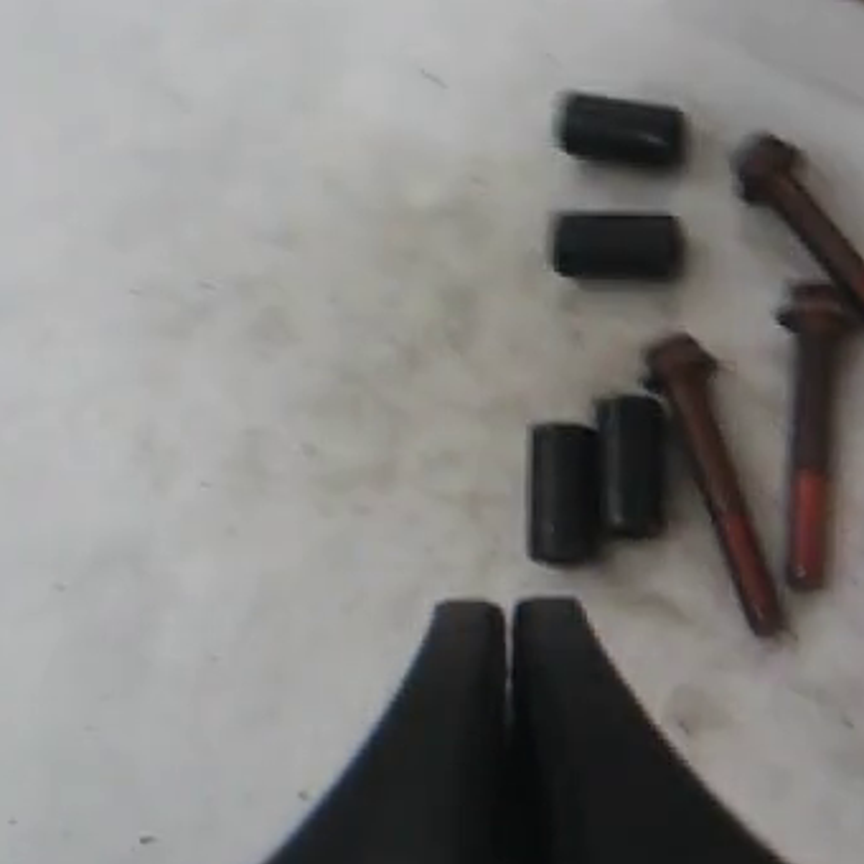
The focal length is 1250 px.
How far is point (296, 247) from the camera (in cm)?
39.0
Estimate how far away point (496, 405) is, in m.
0.35
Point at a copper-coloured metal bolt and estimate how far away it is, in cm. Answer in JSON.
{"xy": [819, 321], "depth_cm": 31.5}
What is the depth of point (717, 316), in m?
0.34
